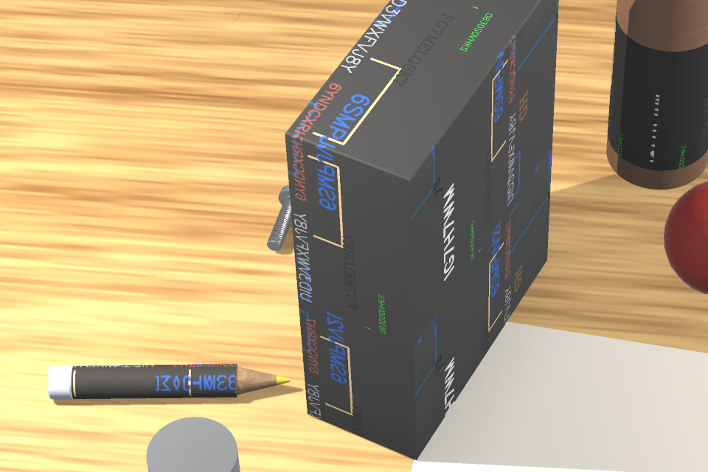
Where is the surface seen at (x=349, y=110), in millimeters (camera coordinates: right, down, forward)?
(-2, -55, 986)

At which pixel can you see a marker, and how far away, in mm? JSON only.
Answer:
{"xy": [155, 381], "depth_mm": 1127}

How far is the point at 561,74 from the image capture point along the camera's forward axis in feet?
4.216

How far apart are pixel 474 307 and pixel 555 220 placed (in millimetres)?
125

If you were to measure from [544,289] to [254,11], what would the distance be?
0.886 ft

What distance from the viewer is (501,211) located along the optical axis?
3.568ft

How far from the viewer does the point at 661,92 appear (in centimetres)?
116.9

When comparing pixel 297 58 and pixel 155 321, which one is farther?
pixel 297 58

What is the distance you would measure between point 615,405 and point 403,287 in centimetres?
16.7

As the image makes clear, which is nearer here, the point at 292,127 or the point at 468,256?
the point at 292,127

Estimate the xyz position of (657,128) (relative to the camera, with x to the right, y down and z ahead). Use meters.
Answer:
(0.159, -0.056, 1.189)

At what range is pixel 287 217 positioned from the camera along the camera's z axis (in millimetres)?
1204

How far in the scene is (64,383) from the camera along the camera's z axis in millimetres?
1129

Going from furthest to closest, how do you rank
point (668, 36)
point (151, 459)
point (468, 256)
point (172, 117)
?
point (172, 117)
point (668, 36)
point (468, 256)
point (151, 459)

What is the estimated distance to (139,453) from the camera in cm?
111.7

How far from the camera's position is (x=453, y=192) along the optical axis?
1.014 meters

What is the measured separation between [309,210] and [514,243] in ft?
0.507

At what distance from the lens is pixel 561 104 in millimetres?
1269
